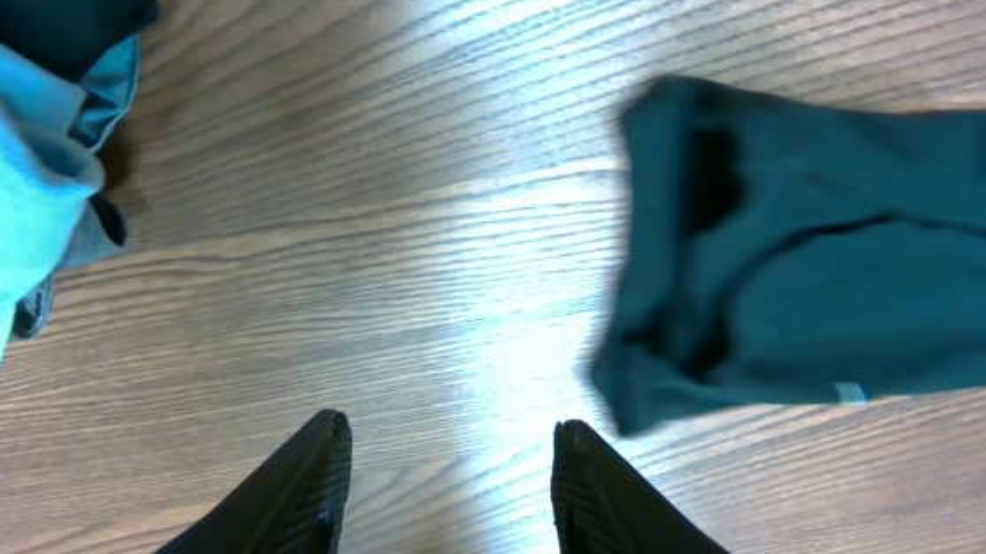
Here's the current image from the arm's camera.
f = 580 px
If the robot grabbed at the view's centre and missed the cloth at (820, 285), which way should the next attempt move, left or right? Right
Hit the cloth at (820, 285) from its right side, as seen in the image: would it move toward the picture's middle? Yes
